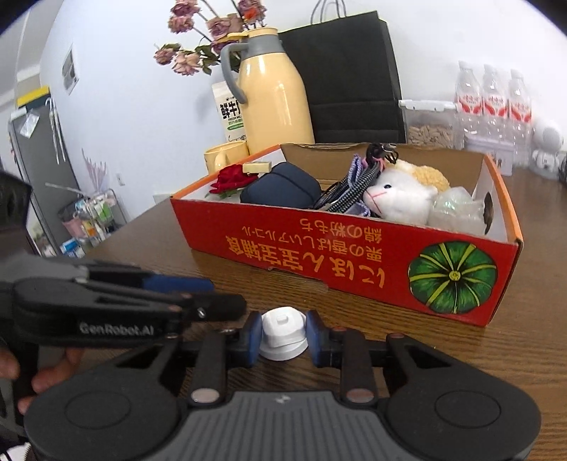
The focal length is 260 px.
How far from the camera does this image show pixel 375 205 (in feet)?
0.690

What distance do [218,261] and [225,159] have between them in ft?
0.895

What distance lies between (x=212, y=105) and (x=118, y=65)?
0.737m

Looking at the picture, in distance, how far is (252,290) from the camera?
0.752 ft

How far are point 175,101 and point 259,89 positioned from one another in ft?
2.148

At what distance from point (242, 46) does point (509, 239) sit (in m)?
0.512

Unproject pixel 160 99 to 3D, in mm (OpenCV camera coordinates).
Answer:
(-525, -663, 880)

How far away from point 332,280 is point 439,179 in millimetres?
172

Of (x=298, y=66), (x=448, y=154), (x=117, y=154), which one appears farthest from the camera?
(x=117, y=154)

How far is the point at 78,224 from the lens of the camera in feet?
5.583

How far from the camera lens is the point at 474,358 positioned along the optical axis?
128 millimetres

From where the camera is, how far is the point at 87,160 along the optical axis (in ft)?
5.178

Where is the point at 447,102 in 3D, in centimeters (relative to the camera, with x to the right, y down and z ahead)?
(34.0, -32.0, 40.3)

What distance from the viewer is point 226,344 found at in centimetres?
9.2

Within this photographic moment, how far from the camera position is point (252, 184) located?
26.4 cm

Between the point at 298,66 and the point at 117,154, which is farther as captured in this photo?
the point at 117,154

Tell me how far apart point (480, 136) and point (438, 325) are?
1.481ft

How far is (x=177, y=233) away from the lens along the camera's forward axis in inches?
14.68

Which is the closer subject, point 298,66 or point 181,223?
point 181,223

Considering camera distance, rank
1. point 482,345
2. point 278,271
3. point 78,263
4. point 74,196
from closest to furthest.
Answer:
point 482,345 → point 78,263 → point 278,271 → point 74,196

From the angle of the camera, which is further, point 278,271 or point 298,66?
point 298,66

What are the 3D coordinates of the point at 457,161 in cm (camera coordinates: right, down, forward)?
(22.5, -12.3, 27.2)

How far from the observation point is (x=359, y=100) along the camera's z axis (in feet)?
1.518
